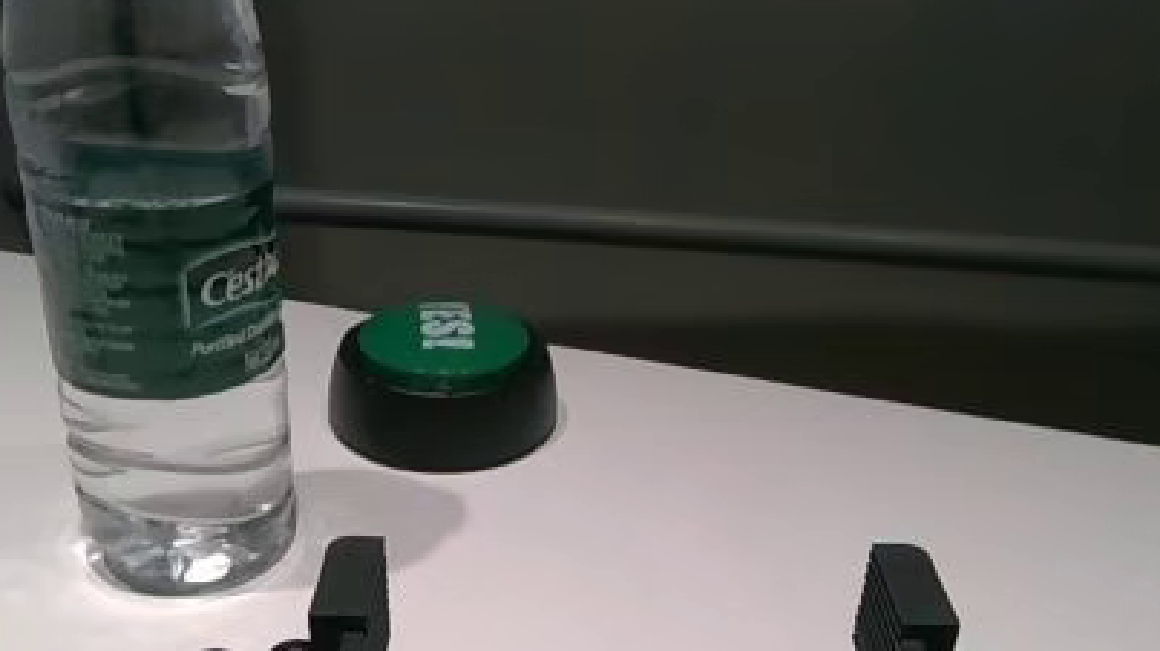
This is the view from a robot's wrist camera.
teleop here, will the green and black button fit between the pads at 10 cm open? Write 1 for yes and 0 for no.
1
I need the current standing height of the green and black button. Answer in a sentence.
In this pose, the height of the green and black button is 3.6 cm.
